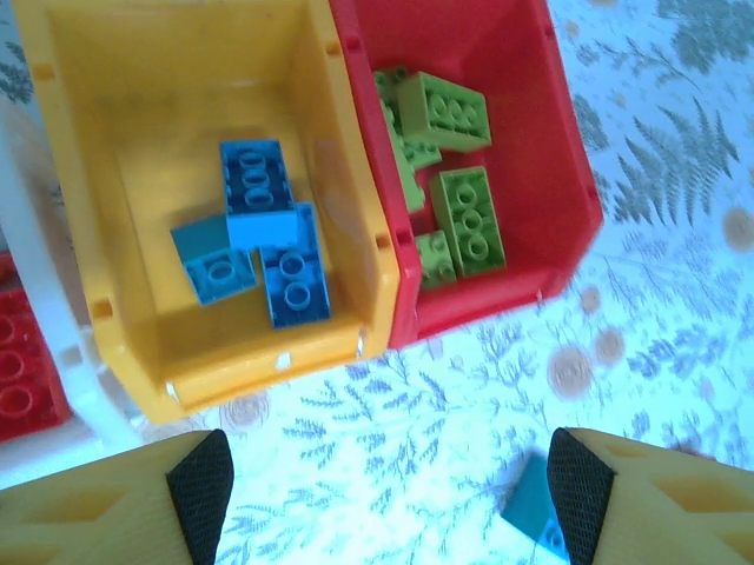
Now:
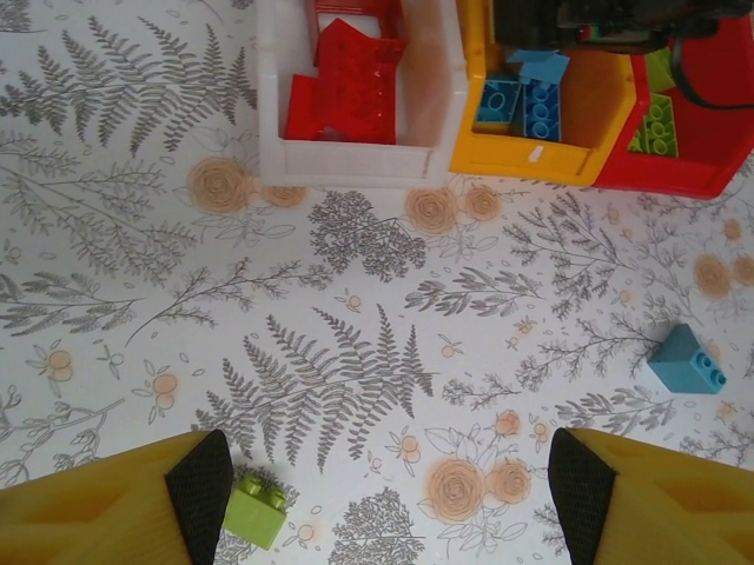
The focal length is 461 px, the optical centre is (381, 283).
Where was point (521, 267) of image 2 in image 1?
[318, 472]
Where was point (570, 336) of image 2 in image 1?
[399, 529]
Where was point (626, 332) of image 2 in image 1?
[470, 491]
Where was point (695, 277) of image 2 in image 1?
[550, 381]
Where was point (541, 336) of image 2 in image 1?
[360, 548]
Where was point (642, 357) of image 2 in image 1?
[494, 511]
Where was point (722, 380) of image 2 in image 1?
hidden
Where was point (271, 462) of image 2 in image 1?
out of view
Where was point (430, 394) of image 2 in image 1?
out of view
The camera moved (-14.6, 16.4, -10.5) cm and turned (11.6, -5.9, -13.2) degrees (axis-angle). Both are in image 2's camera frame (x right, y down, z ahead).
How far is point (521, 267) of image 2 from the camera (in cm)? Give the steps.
Match in image 1: (318, 472)
Lens distortion: small
With the camera's turn undone = (318, 472) rotated by (-11.6, 5.9, 13.2) degrees = (305, 571)
Disparity in y = 571 − 267 = 304 px
Pixels from centre = 571 − 283 = 288 px
Depth = (focal length × move down − pixels from centre × move ahead) / disparity = (461 × 16.4 − 288 × (-10.5)) / 304 = (7560.4 − (-3024)) / 304 = 10584.4 / 304 = 34.8 cm
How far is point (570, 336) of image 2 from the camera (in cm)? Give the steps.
Match in image 1: (399, 529)
Lens distortion: small
With the camera's turn undone = (399, 529) rotated by (-11.6, 5.9, 13.2) degrees = (375, 669)
Disparity in y = 669 − 336 = 333 px
Pixels from centre = 669 − 283 = 386 px
Depth = (focal length × move down − pixels from centre × move ahead) / disparity = (461 × 16.4 − 386 × (-10.5)) / 333 = (7560.4 − (-4053)) / 333 = 11613.4 / 333 = 34.9 cm
